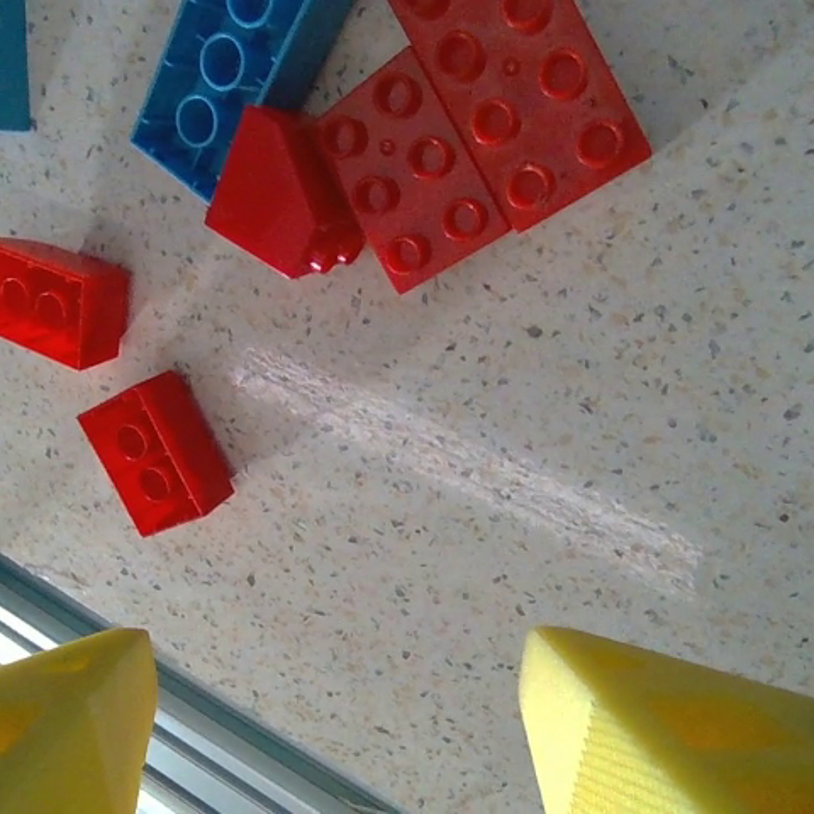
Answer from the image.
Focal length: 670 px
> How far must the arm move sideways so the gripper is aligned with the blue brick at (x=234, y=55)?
Maybe 2.6 cm left.
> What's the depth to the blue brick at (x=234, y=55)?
The depth is 17.1 cm.
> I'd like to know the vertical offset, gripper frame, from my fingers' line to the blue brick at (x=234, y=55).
That's 8.0 cm up, gripper frame.
